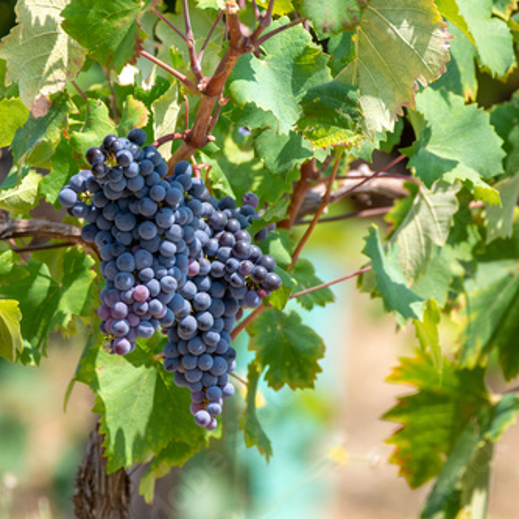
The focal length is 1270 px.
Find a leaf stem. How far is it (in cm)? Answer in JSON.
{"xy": [318, 211], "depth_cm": 92.4}
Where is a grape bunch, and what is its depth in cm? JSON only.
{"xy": [170, 262], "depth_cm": 78.3}
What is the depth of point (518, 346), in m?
1.137
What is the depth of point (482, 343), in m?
1.129
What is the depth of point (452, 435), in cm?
123.3
